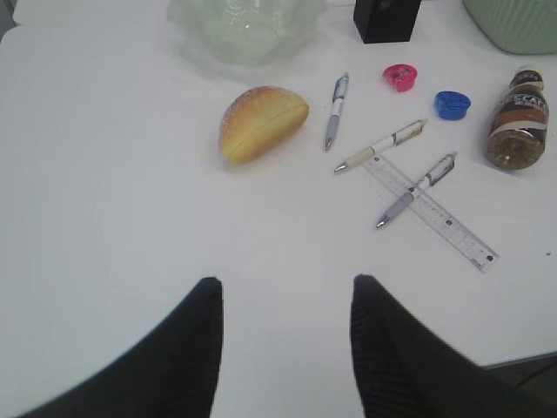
What's the minimum gripper opening that fits around the bread? Use cm. Digits only.
Answer: 6.5
Let me know the length of the bread. Use cm. Digits only.
Answer: 10.3
Before I pick it up, is the pink sharpener wider than 8 centimetres? Yes or no?
Answer: no
